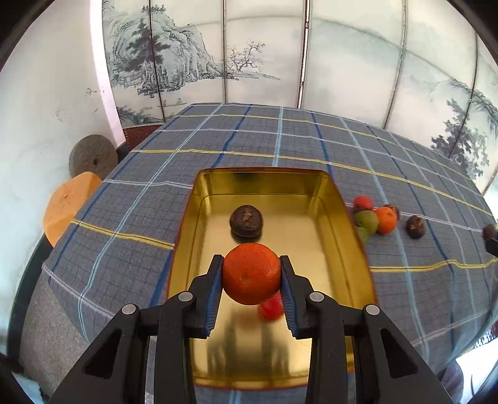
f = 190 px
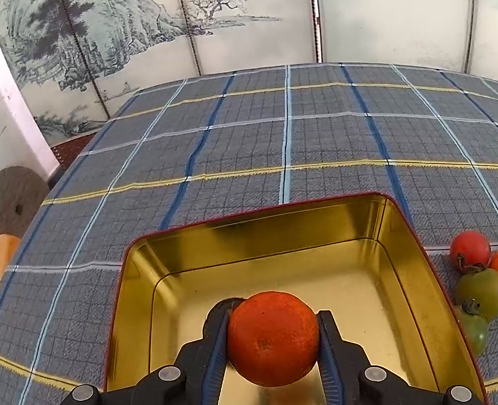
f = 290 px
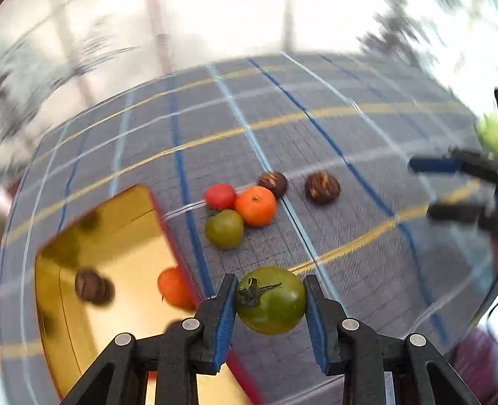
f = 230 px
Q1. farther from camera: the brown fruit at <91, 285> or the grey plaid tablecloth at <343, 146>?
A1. the grey plaid tablecloth

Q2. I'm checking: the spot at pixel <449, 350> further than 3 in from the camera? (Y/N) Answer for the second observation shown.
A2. Y

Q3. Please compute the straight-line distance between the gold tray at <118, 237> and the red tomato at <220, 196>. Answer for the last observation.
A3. 5.3 in

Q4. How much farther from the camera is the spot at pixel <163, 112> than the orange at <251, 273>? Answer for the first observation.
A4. 42.6 in

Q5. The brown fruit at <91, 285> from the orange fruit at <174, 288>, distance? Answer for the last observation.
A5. 4.1 in

